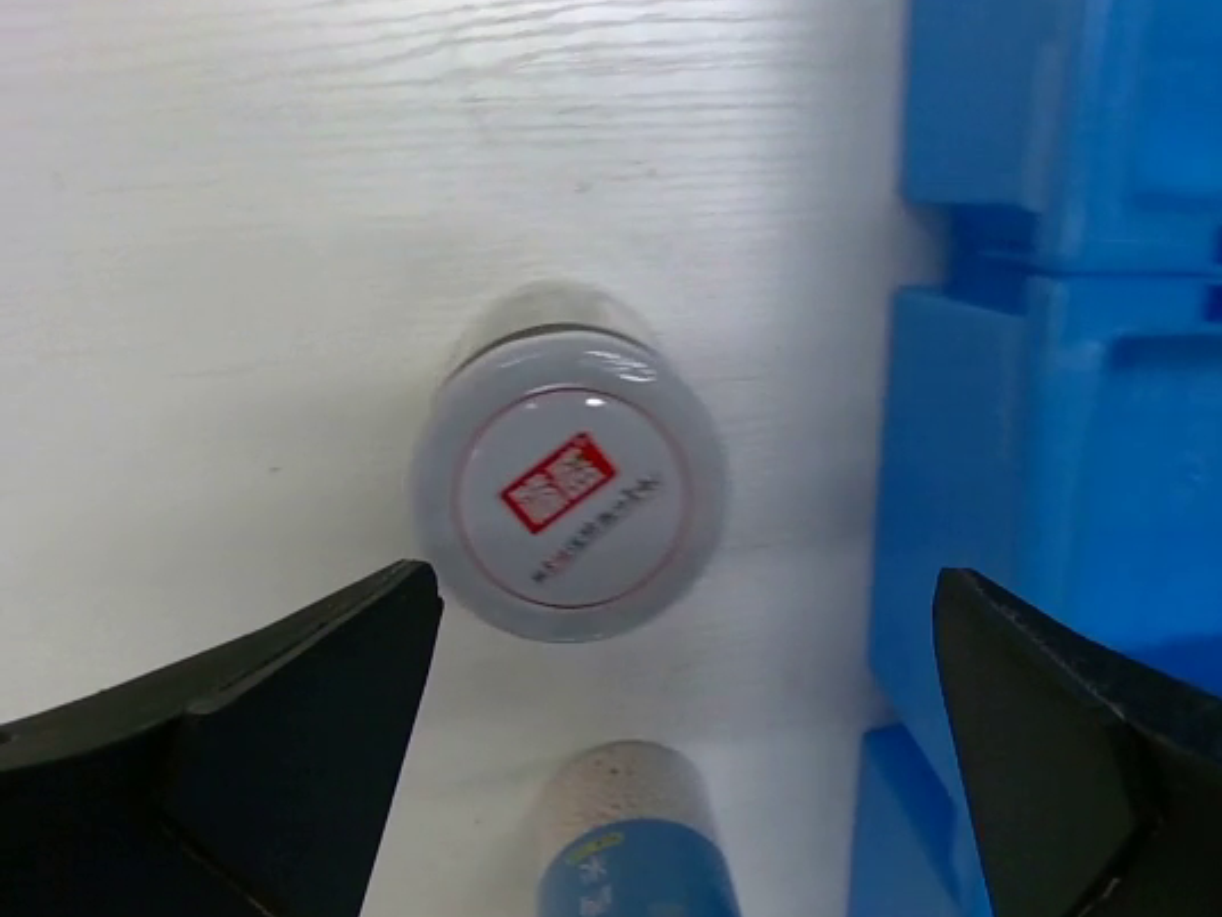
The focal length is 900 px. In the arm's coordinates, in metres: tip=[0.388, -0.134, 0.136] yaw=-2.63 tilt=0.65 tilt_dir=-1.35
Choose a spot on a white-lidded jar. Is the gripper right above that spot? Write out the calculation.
White-lidded jar: at (571, 459)
Where the gripper would land: (657, 536)
Gap right in the picture ≈ -0.015 m
Gap up in the picture ≈ 0.016 m
Picture right, in the arm's axes = (cos(yaw), sin(yaw)) = (cos(-2.63), sin(-2.63)) = (-0.872, -0.490)
Picture up, in the arm's axes = (-sin(yaw), cos(yaw)) = (0.490, -0.872)
Move = gap right × picture right + gap up × picture up = -0.015 × (-0.872, -0.490) + 0.016 × (0.490, -0.872) = (0.021, -0.007) m
Target = tip + move = (0.388, -0.134) + (0.021, -0.007) = (0.409, -0.141) m
Length of the move = √(0.021² + (-0.007)²) = 0.022 m
Lined up (within 0.02 m)? 0.022 ≥ 0.02, so no
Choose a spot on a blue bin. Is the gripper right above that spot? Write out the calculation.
Blue bin: at (1131, 101)
Where the gripper would land: (657, 536)
Gap right in the picture ≈ 0.079 m
Gap up in the picture ≈ 0.078 m
Picture right, in the arm's axes = (cos(yaw), sin(yaw)) = (cos(-2.63), sin(-2.63)) = (-0.872, -0.490)
Picture up, in the arm's axes = (-sin(yaw), cos(yaw)) = (0.490, -0.872)
Move = gap right × picture right + gap up × picture up = 0.079 × (-0.872, -0.490) + 0.078 × (0.490, -0.872) = (-0.031, -0.107) m
Target = tip + move = (0.388, -0.134) + (-0.031, -0.107) = (0.357, -0.241) m
Length of the move = √((-0.031)² + (-0.107)²) = 0.111 m
Lined up (within 0.02 m)? 0.111 ≥ 0.02, so no
